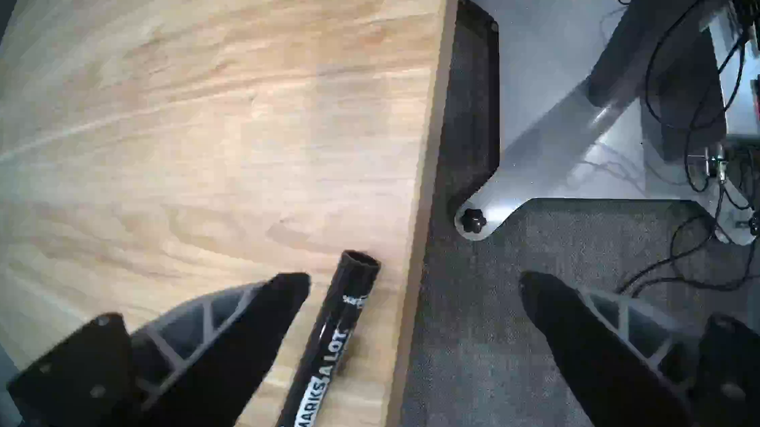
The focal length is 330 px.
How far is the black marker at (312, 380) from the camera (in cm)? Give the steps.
Real span ≈ 1.7 cm
Edges: (295, 373), (329, 387)
Span in the image = √((329 - 295)² + (387 - 373)²) = 37 px
Depth = focal length × real span / span in the image = 330 × 1.7 / 37 = 15.2 cm
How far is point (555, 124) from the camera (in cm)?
78.2
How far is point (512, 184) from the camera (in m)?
0.791
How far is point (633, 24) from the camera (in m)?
0.479
